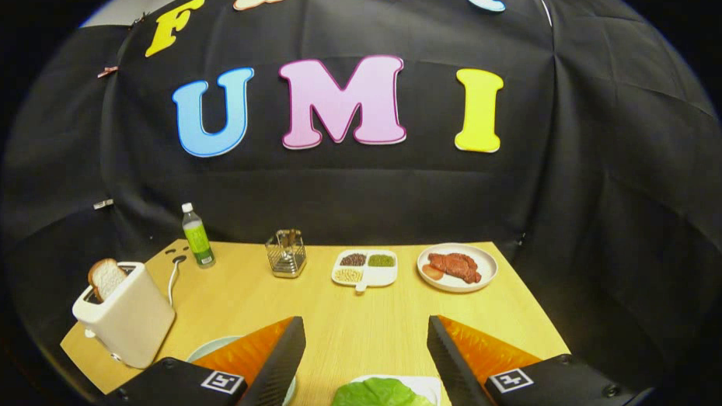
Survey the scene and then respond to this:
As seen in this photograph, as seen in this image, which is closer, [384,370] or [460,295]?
[384,370]

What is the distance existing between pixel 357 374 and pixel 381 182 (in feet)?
1.942

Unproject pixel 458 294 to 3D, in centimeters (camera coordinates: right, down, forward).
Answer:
(21.0, 22.5, 48.8)

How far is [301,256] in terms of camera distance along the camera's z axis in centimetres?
64.7

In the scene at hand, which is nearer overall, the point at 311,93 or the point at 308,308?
the point at 308,308

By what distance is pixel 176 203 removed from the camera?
806 millimetres

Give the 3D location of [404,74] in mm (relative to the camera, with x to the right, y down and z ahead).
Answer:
(121, -431, 649)

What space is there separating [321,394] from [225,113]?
0.865 m

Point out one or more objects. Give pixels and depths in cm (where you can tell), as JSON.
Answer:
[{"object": "pale plate", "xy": [209, 349]}, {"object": "wooden table", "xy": [349, 316], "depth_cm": 45.6}, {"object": "black cloth wall", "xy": [349, 192], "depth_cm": 77.3}]

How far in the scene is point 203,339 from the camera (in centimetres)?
36.9

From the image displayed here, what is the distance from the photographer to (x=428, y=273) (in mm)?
557

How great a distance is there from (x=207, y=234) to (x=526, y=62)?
1364 mm

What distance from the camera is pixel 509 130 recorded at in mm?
697

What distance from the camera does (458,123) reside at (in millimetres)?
695

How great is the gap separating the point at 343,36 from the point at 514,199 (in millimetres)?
830

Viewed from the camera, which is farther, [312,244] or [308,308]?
[312,244]

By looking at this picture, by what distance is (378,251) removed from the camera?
67.5 cm

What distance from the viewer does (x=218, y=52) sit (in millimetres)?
615
